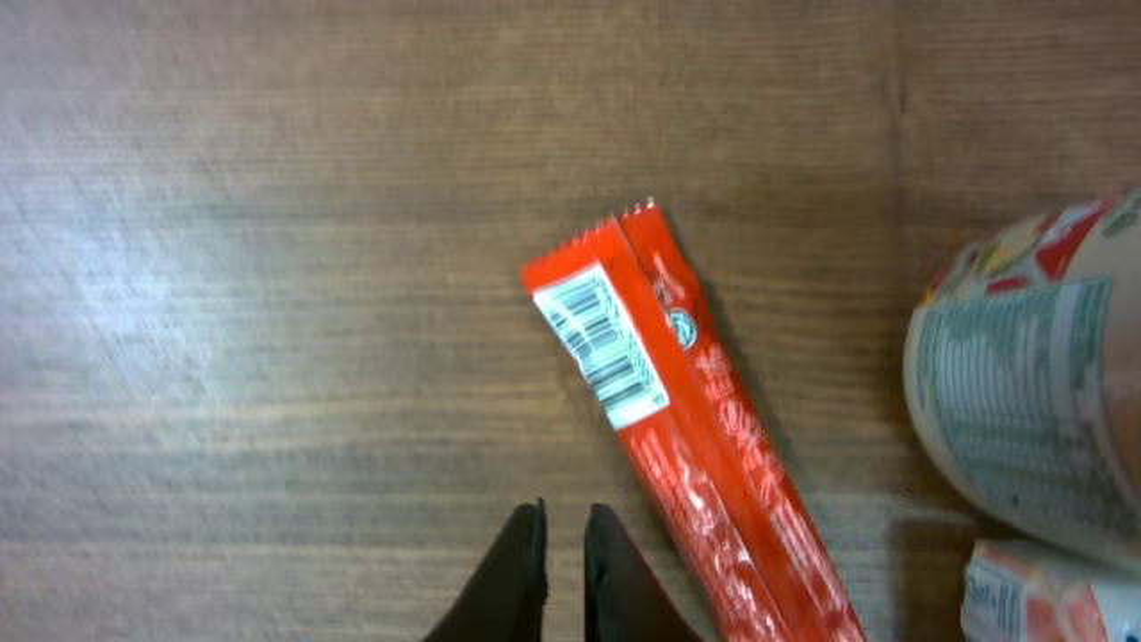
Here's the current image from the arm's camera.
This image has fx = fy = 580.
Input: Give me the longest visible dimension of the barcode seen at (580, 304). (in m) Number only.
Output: 0.032
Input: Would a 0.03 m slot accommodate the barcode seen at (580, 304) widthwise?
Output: Yes.
